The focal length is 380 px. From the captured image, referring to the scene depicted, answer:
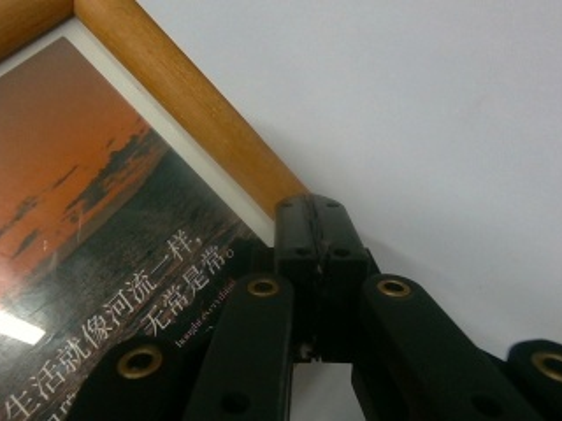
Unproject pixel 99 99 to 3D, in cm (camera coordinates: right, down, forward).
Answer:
(-4.3, -2.7, 8.9)

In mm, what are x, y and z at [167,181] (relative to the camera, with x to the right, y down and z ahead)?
(-27, -7, 91)

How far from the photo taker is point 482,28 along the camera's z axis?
0.642 feet

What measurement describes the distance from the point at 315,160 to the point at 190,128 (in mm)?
76

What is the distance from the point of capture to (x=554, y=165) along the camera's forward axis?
0.151m

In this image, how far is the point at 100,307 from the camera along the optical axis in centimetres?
8.3

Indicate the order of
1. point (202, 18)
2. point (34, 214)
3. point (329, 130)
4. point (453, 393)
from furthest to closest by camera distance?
point (202, 18) → point (329, 130) → point (34, 214) → point (453, 393)

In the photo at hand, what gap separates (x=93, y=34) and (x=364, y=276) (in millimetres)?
85

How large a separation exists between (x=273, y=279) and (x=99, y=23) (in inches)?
2.83

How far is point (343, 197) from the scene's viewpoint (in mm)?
150

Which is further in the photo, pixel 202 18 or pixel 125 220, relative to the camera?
pixel 202 18

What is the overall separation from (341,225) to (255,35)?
157mm

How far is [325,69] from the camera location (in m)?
0.188

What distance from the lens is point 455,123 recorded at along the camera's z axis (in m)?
0.165

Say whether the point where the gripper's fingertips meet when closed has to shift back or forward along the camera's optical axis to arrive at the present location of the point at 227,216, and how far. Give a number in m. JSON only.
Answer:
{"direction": "back", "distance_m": 0.019}

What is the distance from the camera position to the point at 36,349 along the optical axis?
0.257 feet

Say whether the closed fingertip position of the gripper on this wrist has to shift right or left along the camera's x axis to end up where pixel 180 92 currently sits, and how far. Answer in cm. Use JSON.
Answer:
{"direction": "left", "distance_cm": 2.9}

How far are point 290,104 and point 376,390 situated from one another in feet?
0.453

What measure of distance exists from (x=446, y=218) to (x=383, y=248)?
27mm

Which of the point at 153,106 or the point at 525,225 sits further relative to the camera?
the point at 525,225

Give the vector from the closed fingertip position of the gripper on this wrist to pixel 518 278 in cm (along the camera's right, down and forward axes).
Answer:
(7.4, 1.6, 1.6)

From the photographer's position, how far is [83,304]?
8.2 centimetres

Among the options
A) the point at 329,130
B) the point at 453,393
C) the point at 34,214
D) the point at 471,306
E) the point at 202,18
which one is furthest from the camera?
the point at 202,18

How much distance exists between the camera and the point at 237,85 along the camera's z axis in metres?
0.187

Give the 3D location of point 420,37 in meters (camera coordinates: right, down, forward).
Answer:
(0.071, -0.088, 0.196)

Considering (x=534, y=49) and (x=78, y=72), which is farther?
(x=534, y=49)

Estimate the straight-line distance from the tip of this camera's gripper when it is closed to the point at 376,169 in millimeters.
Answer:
59
